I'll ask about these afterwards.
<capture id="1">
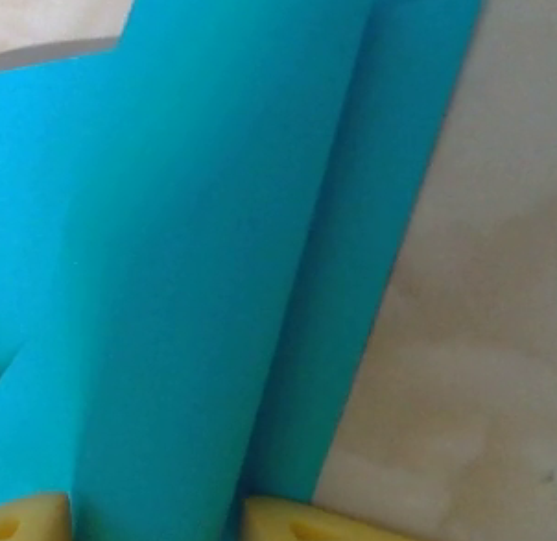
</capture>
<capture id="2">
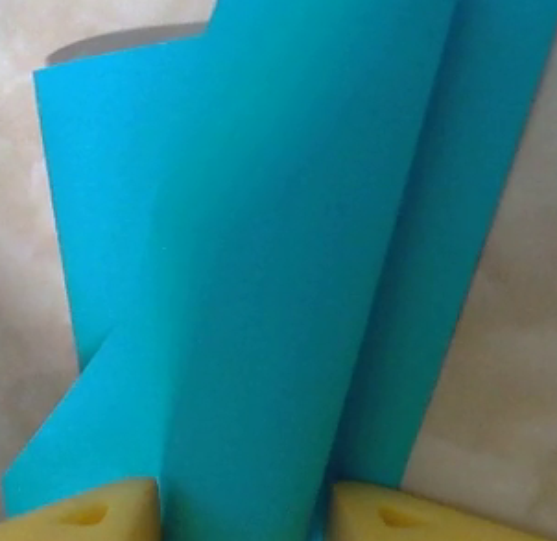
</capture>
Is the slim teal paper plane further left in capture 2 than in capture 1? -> no
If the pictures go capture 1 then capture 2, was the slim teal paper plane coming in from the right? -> no
